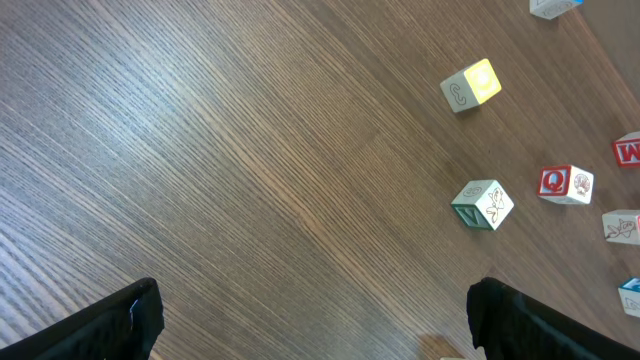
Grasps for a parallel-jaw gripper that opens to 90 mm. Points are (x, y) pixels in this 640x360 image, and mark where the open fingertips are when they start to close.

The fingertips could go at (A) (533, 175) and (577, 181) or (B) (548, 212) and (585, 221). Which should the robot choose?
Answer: A

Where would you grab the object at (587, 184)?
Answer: [[551, 148], [559, 221]]

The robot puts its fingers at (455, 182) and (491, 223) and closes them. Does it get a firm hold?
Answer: Yes

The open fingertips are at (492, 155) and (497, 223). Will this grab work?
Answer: No

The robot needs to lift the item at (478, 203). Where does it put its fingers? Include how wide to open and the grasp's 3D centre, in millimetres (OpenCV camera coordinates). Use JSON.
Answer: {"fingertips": [[454, 175], [485, 239]], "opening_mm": 64, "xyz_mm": [130, 23, 282]}

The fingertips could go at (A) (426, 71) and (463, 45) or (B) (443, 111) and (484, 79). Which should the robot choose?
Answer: B

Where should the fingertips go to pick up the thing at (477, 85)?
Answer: [[453, 130], [466, 52]]

